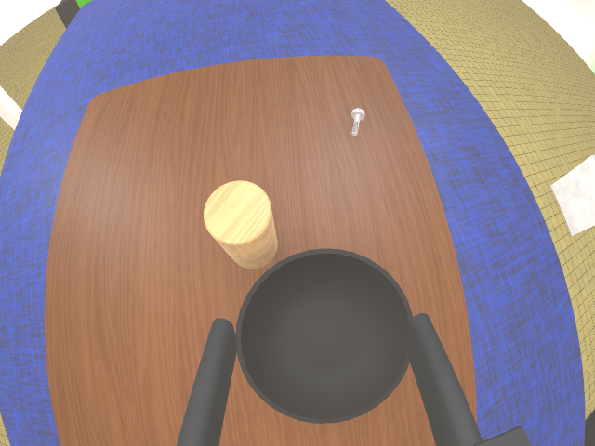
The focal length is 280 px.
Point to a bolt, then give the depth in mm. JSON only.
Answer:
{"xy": [357, 119], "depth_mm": 223}

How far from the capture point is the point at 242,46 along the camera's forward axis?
0.897ft

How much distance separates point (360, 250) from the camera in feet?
0.629

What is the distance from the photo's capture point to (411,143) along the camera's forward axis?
0.226 meters

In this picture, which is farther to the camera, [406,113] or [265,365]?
[406,113]

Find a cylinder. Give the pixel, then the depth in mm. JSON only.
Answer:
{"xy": [242, 223], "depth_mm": 131}

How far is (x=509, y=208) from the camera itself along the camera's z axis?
20.8 cm

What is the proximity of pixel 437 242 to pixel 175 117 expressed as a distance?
0.256 m

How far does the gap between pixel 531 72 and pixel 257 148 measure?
7.911ft

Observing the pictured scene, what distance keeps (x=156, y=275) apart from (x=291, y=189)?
0.120 metres

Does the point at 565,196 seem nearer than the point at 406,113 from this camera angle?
No

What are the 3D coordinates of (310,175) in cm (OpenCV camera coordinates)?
(1.0, -3.7, 21.2)

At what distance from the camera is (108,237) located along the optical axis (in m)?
0.191

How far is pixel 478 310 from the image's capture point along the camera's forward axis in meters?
0.176

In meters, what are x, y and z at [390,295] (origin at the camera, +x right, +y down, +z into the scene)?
(0.057, 0.045, 0.158)

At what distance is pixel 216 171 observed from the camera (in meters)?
0.212

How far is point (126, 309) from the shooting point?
17.2 cm

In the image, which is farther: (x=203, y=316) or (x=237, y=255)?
(x=203, y=316)

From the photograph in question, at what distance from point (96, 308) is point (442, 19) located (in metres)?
2.409

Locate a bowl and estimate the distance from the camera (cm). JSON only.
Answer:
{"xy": [323, 335], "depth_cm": 16.7}
